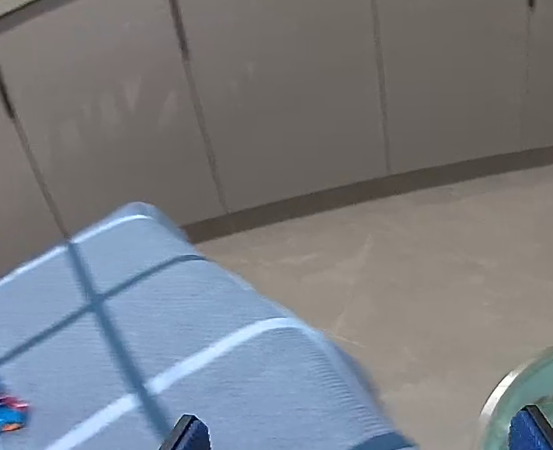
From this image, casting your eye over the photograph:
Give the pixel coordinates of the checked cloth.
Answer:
[235,372]

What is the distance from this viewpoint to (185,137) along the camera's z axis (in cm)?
110.0

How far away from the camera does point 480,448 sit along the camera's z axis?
261mm

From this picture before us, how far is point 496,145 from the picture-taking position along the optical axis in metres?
1.21

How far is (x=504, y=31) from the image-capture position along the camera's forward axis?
3.392 ft

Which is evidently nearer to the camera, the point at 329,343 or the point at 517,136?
the point at 329,343

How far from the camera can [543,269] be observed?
94.1 centimetres

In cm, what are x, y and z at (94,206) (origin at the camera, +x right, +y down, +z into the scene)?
(-45.9, -5.7, 115.1)

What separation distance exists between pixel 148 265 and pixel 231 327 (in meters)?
0.11

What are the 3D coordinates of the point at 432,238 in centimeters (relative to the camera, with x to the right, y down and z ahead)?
(36.8, 2.9, 110.0)

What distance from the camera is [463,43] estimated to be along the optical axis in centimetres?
104.7

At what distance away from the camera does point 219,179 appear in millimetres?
1170

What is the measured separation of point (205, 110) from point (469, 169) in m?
0.72

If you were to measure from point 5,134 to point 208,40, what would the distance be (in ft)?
1.73

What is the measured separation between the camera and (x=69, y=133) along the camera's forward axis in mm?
1047

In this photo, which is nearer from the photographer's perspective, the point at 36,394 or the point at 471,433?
the point at 36,394

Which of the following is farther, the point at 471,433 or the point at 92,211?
the point at 92,211

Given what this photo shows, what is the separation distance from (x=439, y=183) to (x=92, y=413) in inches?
46.20
